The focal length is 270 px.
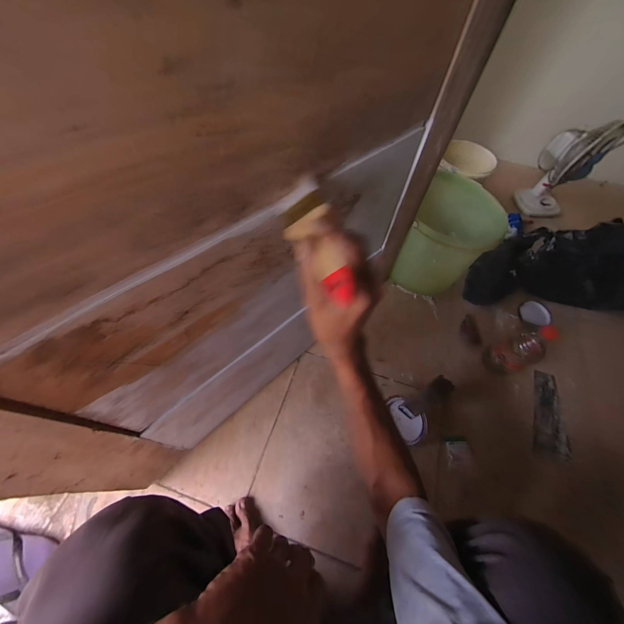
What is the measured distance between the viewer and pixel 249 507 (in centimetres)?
56.5

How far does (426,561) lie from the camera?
0.258m

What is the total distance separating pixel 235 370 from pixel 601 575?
0.512 meters

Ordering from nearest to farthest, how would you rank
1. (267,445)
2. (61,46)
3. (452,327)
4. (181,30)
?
(61,46) → (181,30) → (267,445) → (452,327)

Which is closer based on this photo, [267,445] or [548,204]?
[267,445]

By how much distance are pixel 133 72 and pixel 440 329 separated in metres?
0.865

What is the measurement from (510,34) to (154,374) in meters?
2.247

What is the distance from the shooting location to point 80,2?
125 millimetres

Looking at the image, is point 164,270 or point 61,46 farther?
point 164,270

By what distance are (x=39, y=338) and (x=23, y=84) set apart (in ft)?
0.583

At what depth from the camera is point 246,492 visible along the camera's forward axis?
0.586 meters

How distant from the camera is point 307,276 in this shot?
0.772ft

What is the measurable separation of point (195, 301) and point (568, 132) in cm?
147.2

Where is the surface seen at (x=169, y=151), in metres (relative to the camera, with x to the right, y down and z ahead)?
(-0.101, -0.114, 0.190)

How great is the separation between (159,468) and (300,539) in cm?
32.6

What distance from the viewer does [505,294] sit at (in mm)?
887

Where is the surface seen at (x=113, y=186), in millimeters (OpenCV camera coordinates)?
(-134, -85, 181)

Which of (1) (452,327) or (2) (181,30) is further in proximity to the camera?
(1) (452,327)

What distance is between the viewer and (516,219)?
101.9cm

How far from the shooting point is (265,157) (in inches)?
9.77

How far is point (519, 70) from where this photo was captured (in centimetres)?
140.2

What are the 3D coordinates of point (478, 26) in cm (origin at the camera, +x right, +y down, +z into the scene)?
(20.9, -35.9, 33.7)

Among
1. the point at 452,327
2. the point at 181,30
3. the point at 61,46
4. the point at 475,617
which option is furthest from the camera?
the point at 452,327
